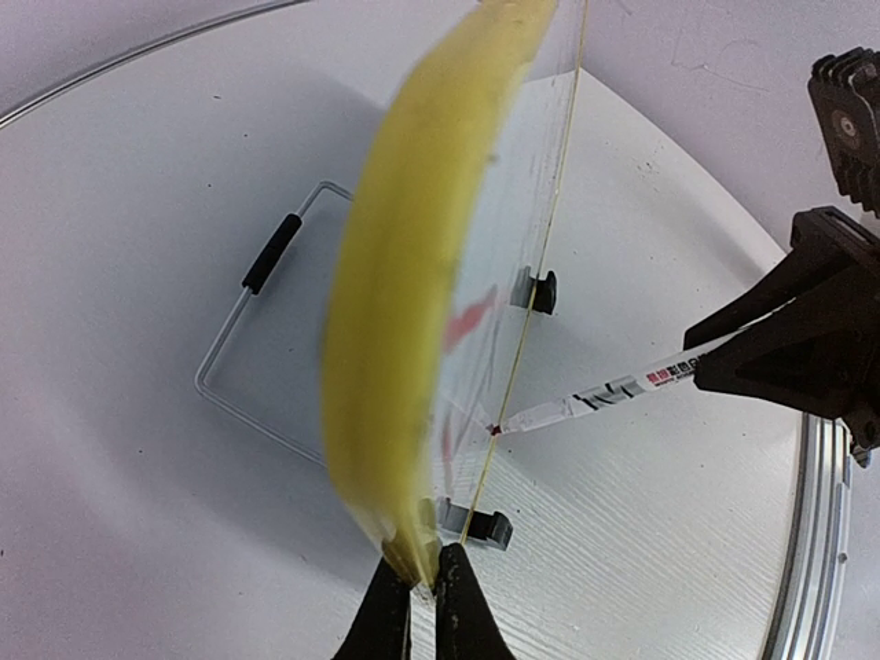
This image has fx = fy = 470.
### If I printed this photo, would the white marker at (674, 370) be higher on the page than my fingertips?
yes

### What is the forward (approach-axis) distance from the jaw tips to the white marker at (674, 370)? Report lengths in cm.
7.2 cm

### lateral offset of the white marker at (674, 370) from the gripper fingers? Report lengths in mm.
91 mm right

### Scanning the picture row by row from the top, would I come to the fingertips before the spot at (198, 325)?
no

